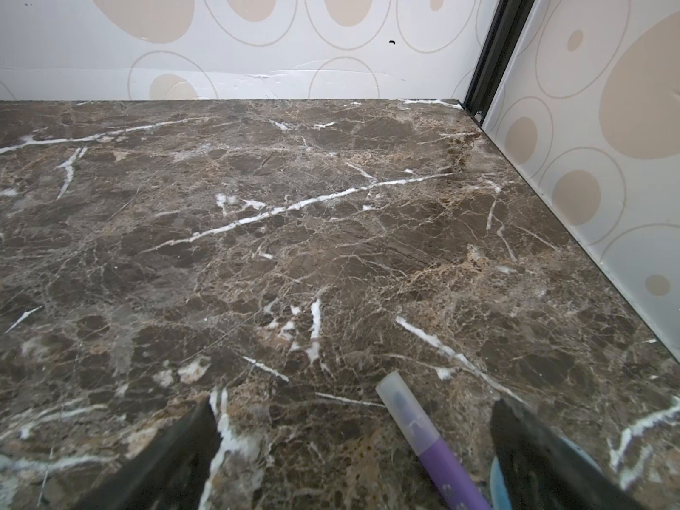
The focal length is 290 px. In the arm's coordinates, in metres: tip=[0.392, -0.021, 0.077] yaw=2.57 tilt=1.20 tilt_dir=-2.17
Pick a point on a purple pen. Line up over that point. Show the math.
Purple pen: pixel (460, 493)
Going straight down, the gripper lands at: (346, 452)
Error right in the image ≈ 0.050 m
Error up in the image ≈ -0.015 m
Image right, in the arm's axes = (cos(yaw), sin(yaw)) = (cos(2.57), sin(2.57)) = (-0.841, 0.541)
Image up, in the arm's axes = (-sin(yaw), cos(yaw)) = (-0.541, -0.841)
Move = error right × image right + error up × image up = 0.050 × (-0.841, 0.541) + (-0.015) × (-0.541, -0.841) = (-0.034, 0.040) m
Goal = tip + move = (0.392, -0.021) + (-0.034, 0.040) = (0.358, 0.019) m
Distance to move = √((-0.034)² + 0.040²) = 0.052 m
Lined up to begin with (within 0.02 m)? 0.052 ≥ 0.02, so no
